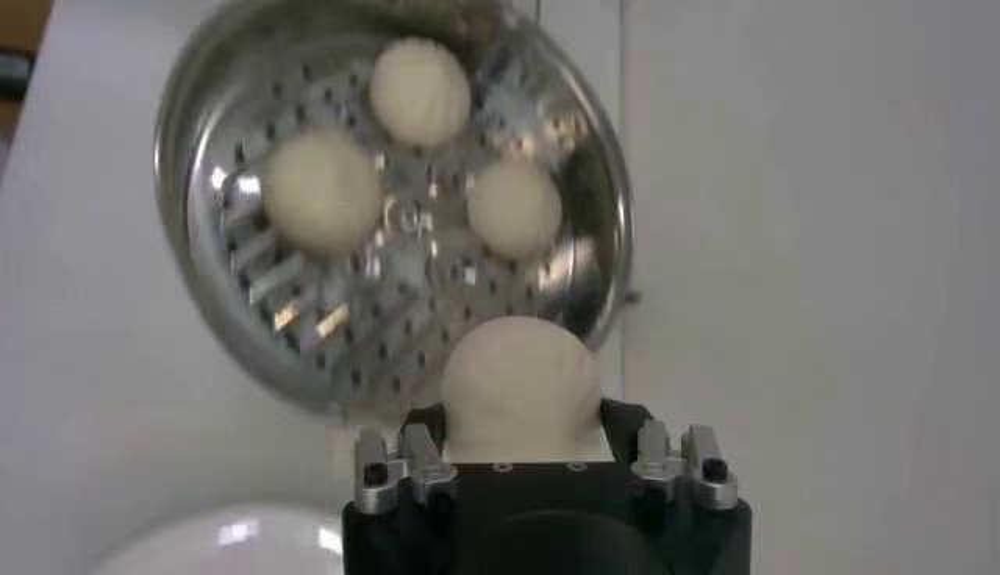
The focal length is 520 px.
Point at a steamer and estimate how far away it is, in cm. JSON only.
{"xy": [219, 330], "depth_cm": 29.8}
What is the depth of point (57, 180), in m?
0.416
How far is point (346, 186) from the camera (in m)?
0.312
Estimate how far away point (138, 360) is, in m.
0.413
